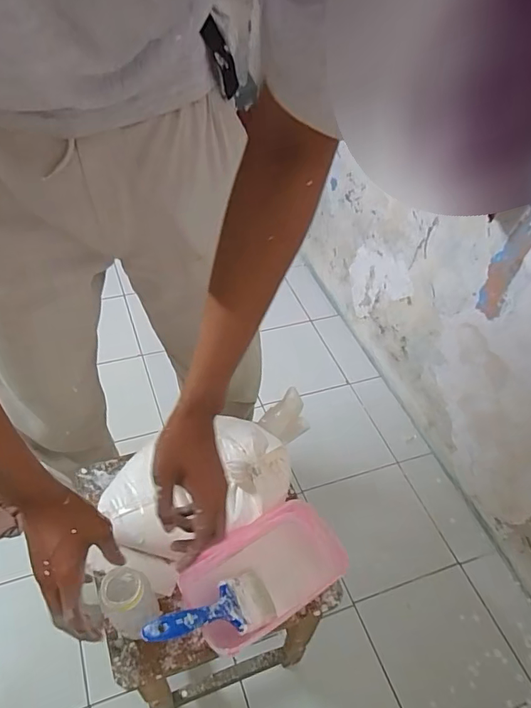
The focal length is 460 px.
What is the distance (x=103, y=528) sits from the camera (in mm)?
459

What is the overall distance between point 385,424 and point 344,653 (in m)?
0.655

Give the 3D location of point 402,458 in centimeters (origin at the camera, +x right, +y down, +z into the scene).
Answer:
(39.3, 31.1, 132.4)

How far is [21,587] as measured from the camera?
0.994m

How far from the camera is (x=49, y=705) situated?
860 millimetres

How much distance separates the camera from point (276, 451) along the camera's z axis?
0.626m

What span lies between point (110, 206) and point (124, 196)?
0.058 feet

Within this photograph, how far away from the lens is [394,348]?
1444 millimetres

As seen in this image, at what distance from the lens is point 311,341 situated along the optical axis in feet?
5.329

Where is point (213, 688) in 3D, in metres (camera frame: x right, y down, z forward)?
(-0.098, 0.632, 0.791)

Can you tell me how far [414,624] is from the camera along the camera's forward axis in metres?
1.017

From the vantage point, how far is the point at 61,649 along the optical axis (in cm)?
93.7

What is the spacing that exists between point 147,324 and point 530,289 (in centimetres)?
109.5

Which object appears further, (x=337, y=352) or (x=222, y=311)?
(x=337, y=352)

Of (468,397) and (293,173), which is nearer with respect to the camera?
(293,173)

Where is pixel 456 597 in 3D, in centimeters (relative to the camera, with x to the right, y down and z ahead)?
(46.1, 59.3, 106.9)

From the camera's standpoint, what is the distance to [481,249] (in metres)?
1.090

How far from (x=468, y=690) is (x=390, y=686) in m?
0.171

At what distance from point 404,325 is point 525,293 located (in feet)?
1.350

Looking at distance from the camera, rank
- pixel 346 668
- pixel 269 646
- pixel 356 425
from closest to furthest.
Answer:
pixel 269 646 < pixel 346 668 < pixel 356 425

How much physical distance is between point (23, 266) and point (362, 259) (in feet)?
3.825

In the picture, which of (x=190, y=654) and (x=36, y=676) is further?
(x=36, y=676)

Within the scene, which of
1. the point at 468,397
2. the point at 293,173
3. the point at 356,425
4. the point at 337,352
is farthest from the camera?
the point at 337,352
